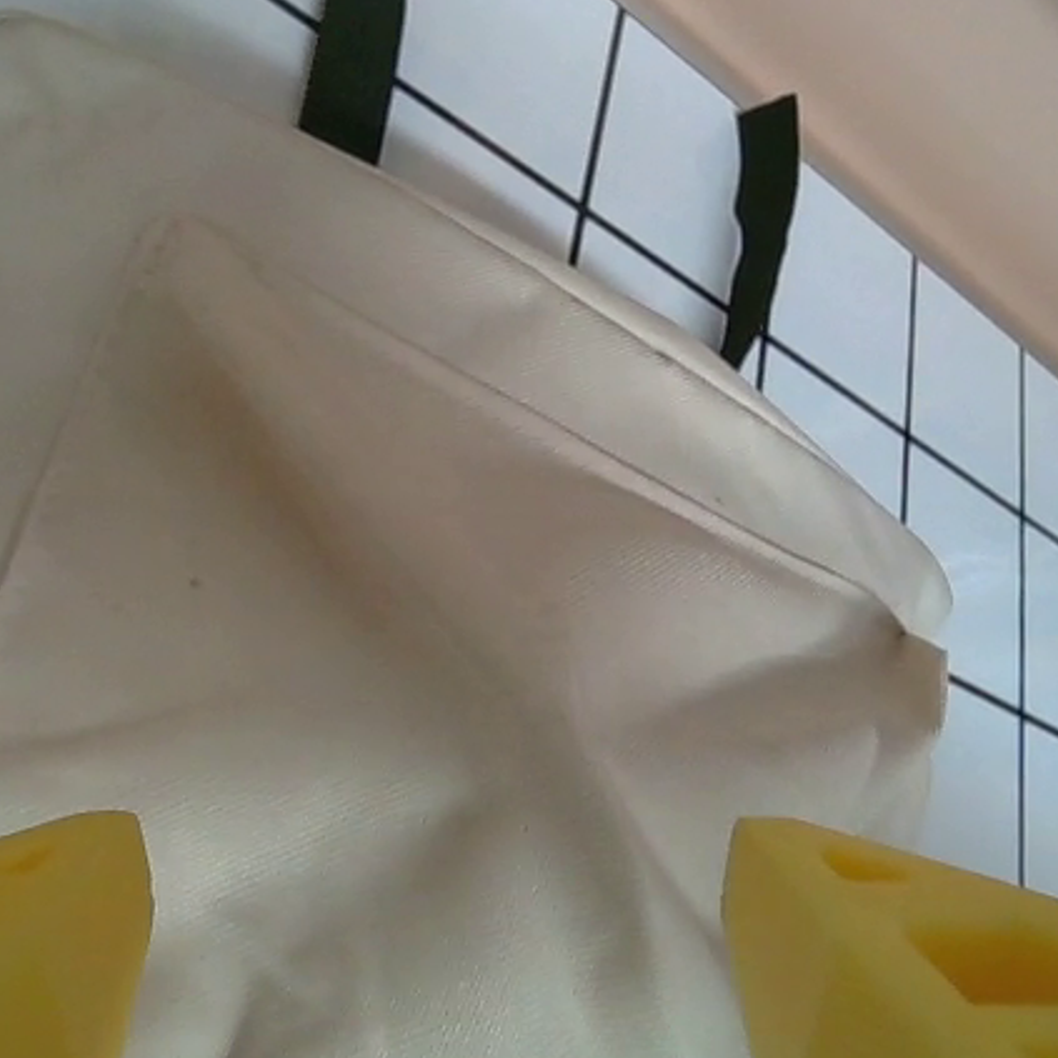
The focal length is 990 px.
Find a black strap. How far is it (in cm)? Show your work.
Pixel: (348, 76)
Edge pixels: (318, 34), (399, 50)
Size in the image = √((399 − 318)² + (50 − 34)²) = 83 px
Real size ≈ 2.7 cm
Distance from the camera = focal length × real size / size in the image = 990 × 2.7 / 83 = 32.2 cm
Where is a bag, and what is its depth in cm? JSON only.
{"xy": [111, 456], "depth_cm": 17.8}
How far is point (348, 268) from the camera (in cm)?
20.3
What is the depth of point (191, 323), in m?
0.182
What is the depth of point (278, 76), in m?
0.287
